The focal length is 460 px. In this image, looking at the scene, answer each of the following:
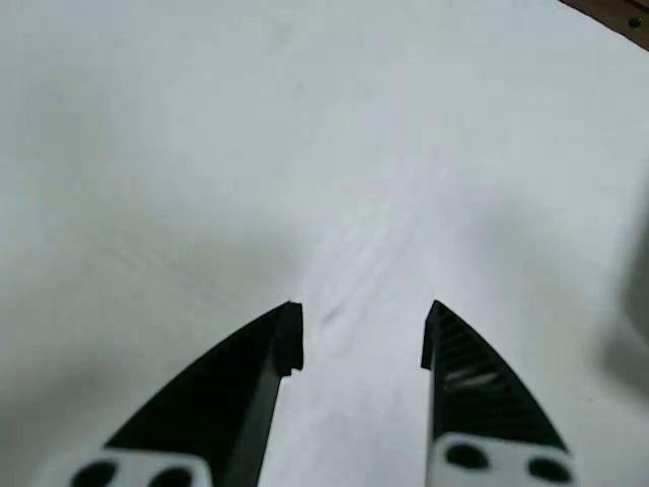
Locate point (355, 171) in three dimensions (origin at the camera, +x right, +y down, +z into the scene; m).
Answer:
(0.015, -0.035, 0.225)

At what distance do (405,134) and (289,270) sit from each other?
10.0cm

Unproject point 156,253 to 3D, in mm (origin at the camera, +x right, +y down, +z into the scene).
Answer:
(-70, 4, 189)

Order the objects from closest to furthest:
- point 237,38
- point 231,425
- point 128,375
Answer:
point 231,425 < point 128,375 < point 237,38

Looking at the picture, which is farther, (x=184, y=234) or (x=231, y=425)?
(x=184, y=234)

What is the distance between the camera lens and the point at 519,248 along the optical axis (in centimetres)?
22.5

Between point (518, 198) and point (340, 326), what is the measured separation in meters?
0.120

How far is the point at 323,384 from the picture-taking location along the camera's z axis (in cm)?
18.0

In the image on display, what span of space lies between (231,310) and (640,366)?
187 mm

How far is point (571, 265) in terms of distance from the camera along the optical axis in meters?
0.227

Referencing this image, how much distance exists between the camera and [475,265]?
21.6 centimetres

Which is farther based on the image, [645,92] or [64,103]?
[645,92]

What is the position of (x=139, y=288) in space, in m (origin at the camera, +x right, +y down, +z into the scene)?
(-0.074, 0.018, 0.182)

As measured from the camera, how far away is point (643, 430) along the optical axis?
0.198 m

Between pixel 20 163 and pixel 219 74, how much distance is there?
0.100m

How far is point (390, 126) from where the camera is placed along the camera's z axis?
9.50 inches

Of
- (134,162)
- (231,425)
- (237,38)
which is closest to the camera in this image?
(231,425)

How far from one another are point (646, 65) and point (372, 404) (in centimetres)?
30.3

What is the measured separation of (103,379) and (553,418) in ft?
0.588

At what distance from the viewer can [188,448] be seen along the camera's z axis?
0.259 ft

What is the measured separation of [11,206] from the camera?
7.33 inches

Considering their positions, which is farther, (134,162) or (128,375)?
(134,162)

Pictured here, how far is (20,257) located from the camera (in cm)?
17.9
